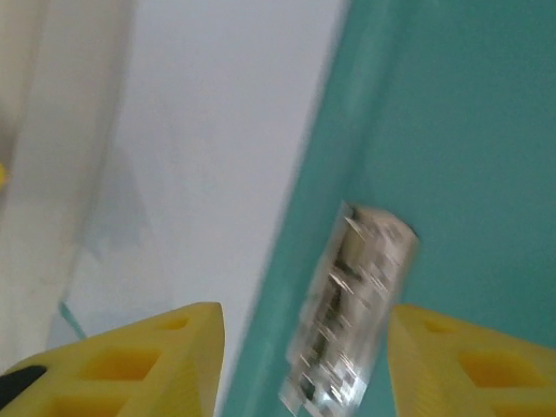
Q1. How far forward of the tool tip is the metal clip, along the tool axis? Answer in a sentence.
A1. To be level with the metal clip, the gripper must still advance 0.077 meters.

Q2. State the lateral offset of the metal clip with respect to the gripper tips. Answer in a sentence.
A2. Laterally, the metal clip lies away from the gripper tips by 0.025 meters right.

